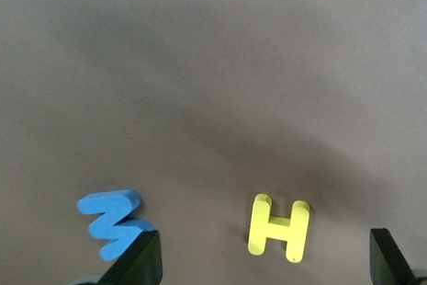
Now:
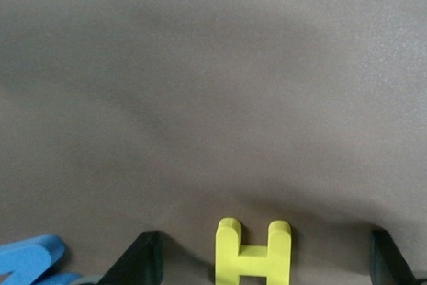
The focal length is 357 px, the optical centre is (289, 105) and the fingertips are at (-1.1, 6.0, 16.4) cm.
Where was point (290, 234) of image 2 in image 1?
[308, 211]
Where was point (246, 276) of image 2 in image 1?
[272, 238]
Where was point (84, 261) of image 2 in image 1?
[153, 212]
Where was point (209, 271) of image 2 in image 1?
[244, 231]
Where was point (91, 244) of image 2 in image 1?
[159, 200]
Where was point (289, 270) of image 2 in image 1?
[305, 239]
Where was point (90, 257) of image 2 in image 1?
[158, 210]
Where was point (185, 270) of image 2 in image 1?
[225, 228]
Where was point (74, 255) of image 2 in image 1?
[147, 206]
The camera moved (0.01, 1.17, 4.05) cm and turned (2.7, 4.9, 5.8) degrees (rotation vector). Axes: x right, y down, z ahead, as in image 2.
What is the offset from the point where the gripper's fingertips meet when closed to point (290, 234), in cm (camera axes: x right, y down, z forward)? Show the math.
Match in image 1: (308, 211)
Lens distortion: small
With the camera's turn undone = (308, 211) rotated by (-2.7, -4.9, -5.8) degrees = (289, 228)
Disparity in y = 228 - 234 = -6 px, too small to triangulate
Estimated depth ~ 13.6 cm
Right of the camera = (x - centre x) * depth / focal length = (290 - 289) * 13.6 / 357 = 0.0 cm
Down from the camera = (y - centre y) * depth / focal length = (234 - 105) * 13.6 / 357 = 4.9 cm
From the fingertips = (right, down, depth) - fingertips = (0.0, 4.9, 13.6) - (-1.1, 6.0, 16.4) = (1.1, -1.1, -2.8) cm
Between the fingers? maybe
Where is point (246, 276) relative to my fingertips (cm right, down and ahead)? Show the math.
Match in image 1: (272, 238)
Lens distortion: small
With the camera's turn undone = (272, 238) rotated by (-2.7, -4.9, -5.8) degrees = (255, 261)
Disparity in y = 261 - 276 = -15 px
Pixels from centre = 261 - 105 = 156 px
Depth = (focal length * move down - pixels from centre * move ahead) / disparity = (357 * 1.17 - 156 * 4.05) / (-15) = (417.69 - 631.8) / (-15) = -214.11 / (-15) = 14.3 cm
Right of the camera = (x - centre x) * depth / focal length = (246 - 289) * 14.3 / 357 = -1.7 cm
Down from the camera = (y - centre y) * depth / focal length = (276 - 105) * 14.3 / 357 = 6.8 cm
From the fingertips = (right, down, depth) - fingertips = (-1.7, 6.8, 14.3) - (-1.1, 6.0, 16.4) = (-0.6, 0.8, -2.1) cm
Between the fingers? yes
